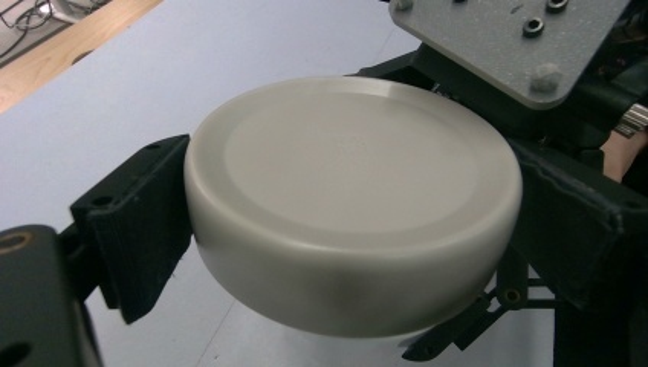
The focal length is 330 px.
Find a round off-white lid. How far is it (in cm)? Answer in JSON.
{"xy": [352, 178], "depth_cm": 7.4}
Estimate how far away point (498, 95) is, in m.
0.107
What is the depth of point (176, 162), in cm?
8.2
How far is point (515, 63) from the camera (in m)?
0.091
